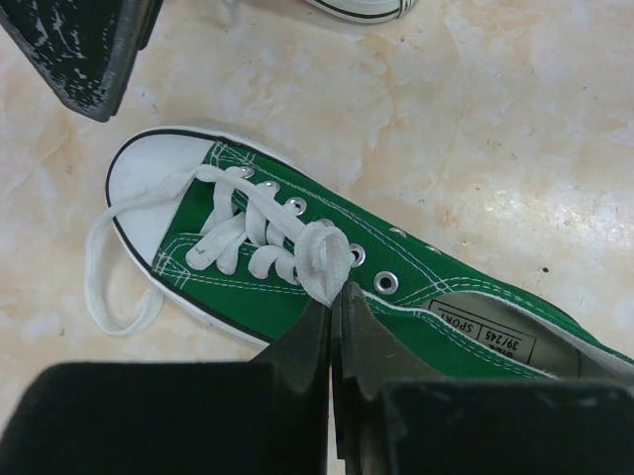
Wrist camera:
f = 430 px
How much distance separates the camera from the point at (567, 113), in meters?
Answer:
roughly 0.226 m
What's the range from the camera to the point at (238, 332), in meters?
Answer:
roughly 0.229 m
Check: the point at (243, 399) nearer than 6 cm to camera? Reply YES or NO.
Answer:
YES
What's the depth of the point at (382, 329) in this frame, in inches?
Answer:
roughly 4.0 in
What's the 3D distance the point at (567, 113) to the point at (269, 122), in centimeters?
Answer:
roughly 16.8 cm
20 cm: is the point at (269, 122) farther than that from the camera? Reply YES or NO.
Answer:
YES
